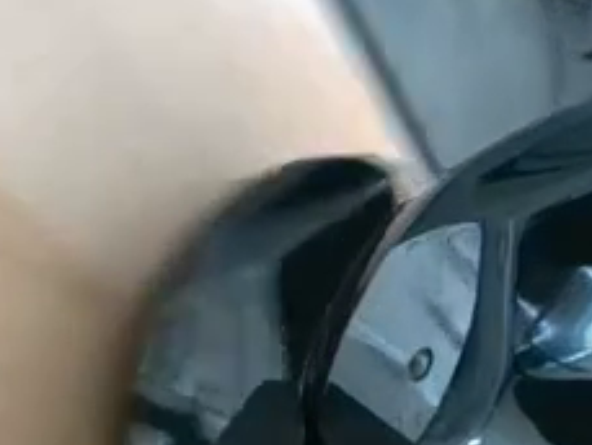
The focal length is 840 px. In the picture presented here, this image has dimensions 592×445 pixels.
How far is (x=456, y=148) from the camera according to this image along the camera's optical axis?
294.3 cm

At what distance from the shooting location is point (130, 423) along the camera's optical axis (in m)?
0.145

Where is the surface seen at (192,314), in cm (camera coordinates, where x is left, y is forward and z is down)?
(1.9, 15.4, 1.7)

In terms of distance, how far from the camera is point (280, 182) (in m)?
0.176

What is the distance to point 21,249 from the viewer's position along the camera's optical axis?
0.124 metres

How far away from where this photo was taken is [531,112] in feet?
11.933

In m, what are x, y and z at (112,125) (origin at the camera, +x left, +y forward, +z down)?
(0.031, 0.140, -0.016)

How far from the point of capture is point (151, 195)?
14.9 cm

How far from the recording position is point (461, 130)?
2.981 meters

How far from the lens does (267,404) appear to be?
0.096 metres

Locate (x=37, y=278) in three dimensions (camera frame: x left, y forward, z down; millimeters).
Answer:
(40, 126, 9)

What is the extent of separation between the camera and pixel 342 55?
0.207 m

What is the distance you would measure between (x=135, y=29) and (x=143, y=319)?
0.050 meters
